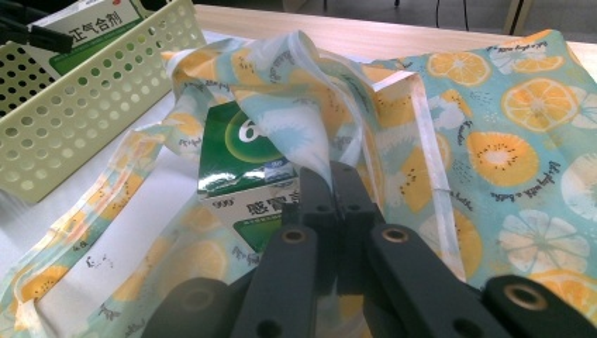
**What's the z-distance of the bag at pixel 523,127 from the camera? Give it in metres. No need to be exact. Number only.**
0.22

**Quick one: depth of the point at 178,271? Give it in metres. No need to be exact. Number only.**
0.21

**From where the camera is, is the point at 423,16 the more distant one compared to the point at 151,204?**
Yes.

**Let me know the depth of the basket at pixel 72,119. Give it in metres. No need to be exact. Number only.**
0.30

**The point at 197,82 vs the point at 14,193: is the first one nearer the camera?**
Yes.

